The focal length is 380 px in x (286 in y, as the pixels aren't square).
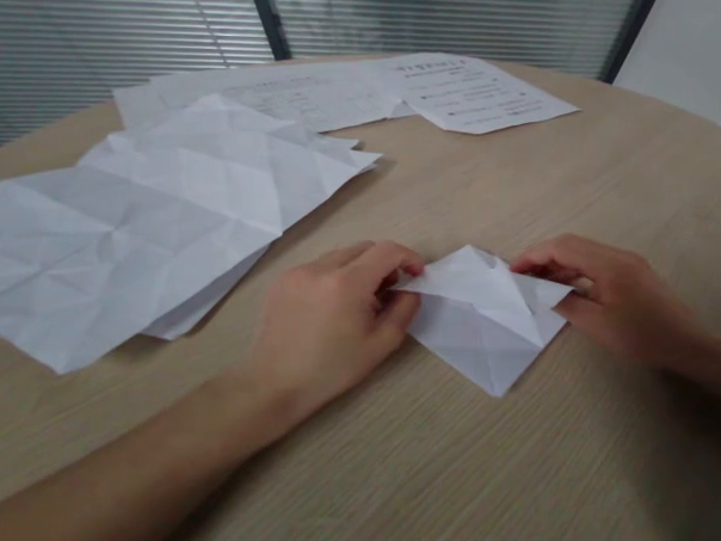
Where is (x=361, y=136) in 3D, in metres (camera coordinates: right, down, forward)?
(0.001, -0.195, 0.412)

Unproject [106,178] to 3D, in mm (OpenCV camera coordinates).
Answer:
(-203, -105, 368)

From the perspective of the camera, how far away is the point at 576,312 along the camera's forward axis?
218mm

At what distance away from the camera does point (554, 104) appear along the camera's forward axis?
435 millimetres

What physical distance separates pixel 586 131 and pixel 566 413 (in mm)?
405

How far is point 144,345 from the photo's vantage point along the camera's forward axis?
0.285 metres

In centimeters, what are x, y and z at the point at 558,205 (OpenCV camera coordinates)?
(18.5, -7.9, 32.2)

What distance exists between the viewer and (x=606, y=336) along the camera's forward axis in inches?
8.12

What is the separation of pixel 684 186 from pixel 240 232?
0.425 meters

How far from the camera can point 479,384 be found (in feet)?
0.722

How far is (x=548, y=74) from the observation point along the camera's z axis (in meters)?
0.519

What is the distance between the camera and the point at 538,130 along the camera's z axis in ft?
1.313

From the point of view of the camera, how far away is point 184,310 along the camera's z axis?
283 mm

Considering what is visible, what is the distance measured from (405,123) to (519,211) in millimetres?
213

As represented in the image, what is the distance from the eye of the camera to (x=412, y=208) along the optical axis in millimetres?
334

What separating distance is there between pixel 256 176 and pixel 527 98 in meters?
0.390
